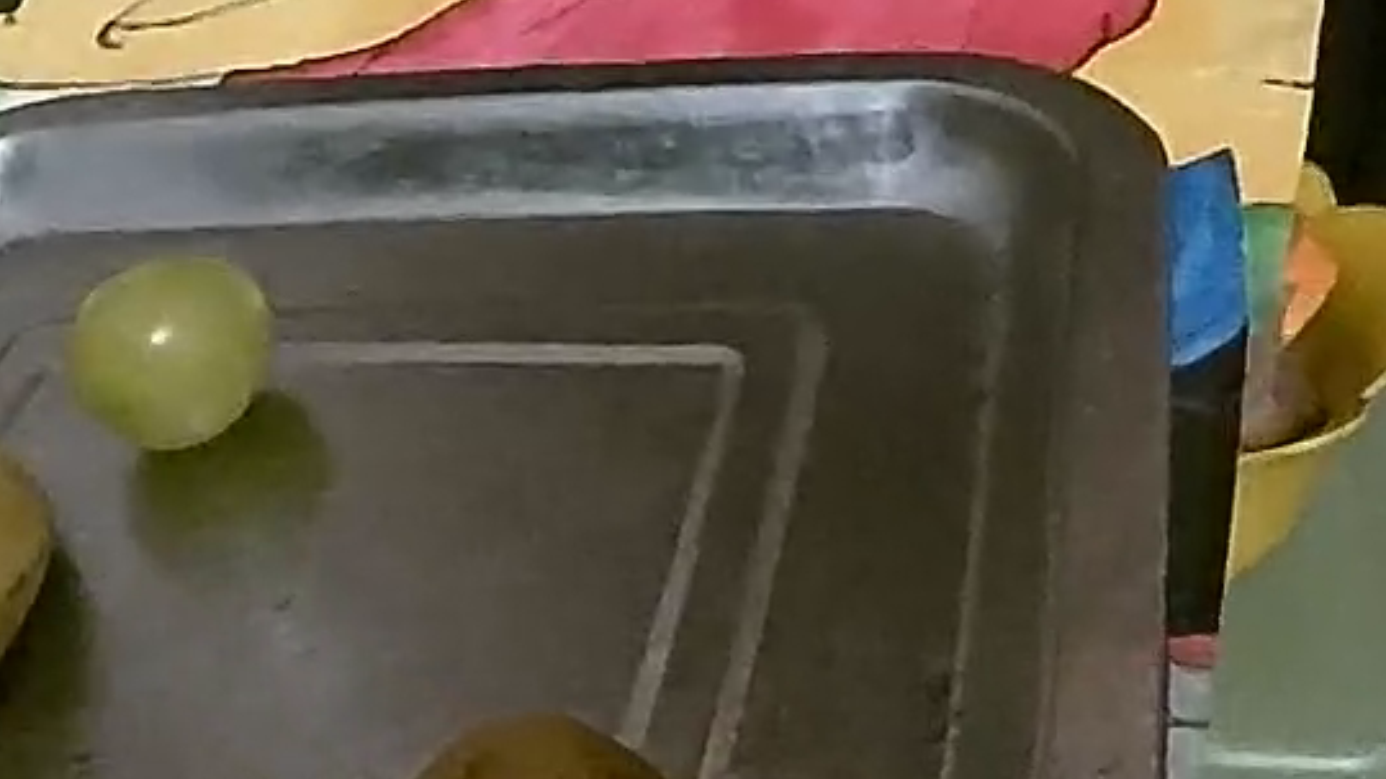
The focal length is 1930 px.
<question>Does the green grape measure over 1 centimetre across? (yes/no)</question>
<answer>Yes.</answer>
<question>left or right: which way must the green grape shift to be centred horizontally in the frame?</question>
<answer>Right.</answer>
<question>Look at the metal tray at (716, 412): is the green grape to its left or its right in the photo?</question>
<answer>Left.</answer>
